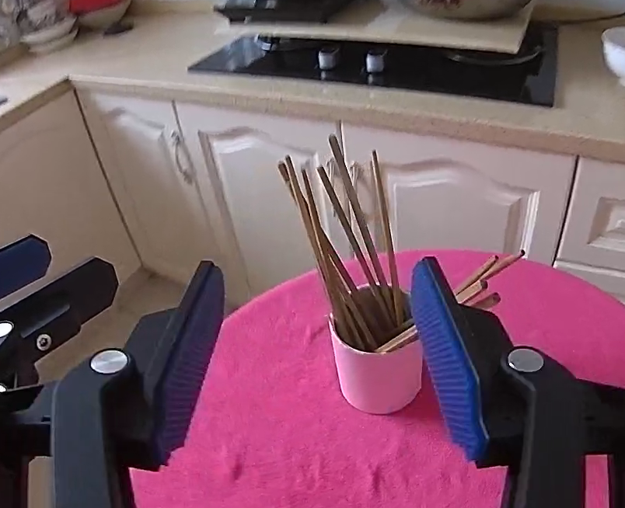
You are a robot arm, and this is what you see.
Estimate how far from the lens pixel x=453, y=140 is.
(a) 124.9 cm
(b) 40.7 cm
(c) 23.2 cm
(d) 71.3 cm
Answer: (d) 71.3 cm
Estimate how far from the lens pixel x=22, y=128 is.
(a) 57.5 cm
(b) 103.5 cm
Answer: (b) 103.5 cm
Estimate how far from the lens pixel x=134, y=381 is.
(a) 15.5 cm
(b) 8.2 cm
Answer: (b) 8.2 cm
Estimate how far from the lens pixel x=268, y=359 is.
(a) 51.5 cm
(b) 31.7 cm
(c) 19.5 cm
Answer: (a) 51.5 cm
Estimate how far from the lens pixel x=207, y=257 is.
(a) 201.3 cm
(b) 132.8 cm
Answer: (b) 132.8 cm
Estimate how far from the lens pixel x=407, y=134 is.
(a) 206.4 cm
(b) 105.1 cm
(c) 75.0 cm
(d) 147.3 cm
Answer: (c) 75.0 cm
